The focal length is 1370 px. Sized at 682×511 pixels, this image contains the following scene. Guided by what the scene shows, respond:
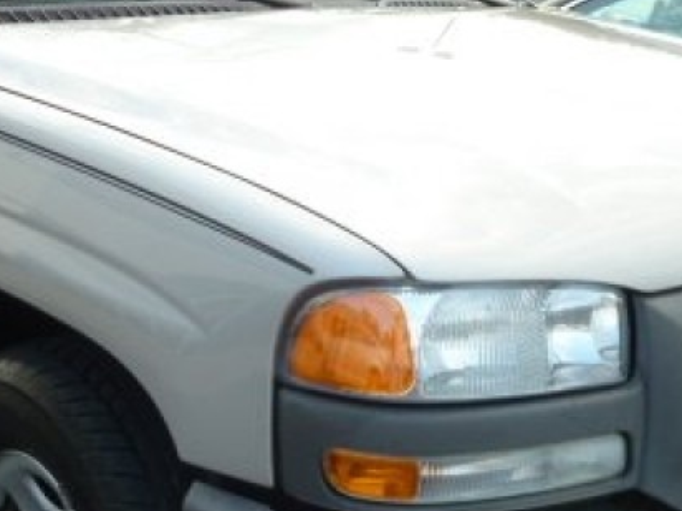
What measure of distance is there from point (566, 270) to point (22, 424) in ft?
3.05

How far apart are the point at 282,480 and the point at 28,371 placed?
593 mm

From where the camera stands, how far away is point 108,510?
2008 mm

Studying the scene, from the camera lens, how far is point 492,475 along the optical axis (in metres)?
1.79

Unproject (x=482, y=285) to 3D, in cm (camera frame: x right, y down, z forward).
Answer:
(18, 4, 178)

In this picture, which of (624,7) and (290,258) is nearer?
(290,258)

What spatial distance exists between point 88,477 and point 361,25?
3.90 feet

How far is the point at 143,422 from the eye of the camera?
208 centimetres

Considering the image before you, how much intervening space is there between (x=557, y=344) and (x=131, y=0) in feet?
4.49

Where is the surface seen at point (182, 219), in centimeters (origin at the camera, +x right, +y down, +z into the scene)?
(-22, -5, 191)

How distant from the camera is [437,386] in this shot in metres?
1.77

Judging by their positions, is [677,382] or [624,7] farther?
[624,7]

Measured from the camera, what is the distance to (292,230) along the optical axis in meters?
1.81

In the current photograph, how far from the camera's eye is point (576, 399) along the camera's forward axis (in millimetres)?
1795

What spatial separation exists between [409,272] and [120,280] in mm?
471

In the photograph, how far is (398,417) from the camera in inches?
68.7

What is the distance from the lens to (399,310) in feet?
5.77

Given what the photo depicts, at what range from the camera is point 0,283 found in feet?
7.29

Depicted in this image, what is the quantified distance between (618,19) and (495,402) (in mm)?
3981

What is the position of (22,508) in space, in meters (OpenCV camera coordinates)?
(-0.56, 0.44, 2.38)
